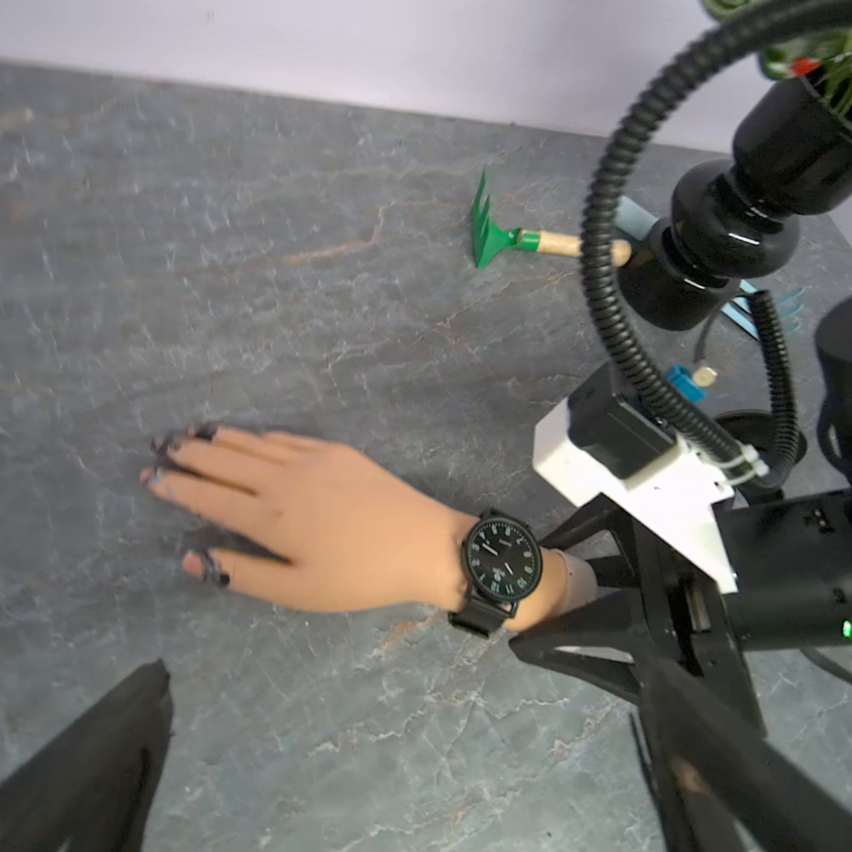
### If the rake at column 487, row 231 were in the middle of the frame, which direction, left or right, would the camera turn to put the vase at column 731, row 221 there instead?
Right

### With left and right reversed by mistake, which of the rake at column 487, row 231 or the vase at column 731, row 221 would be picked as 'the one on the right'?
The rake

